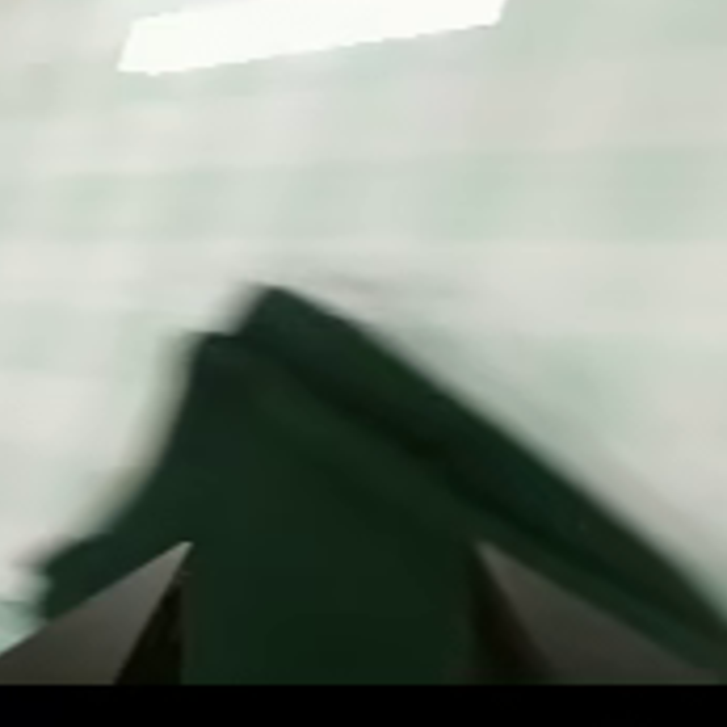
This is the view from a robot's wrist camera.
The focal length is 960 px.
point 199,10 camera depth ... 20 inches
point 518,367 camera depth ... 15 inches
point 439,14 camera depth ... 17 inches
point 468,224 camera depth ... 16 inches
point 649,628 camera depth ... 13 inches
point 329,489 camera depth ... 15 inches
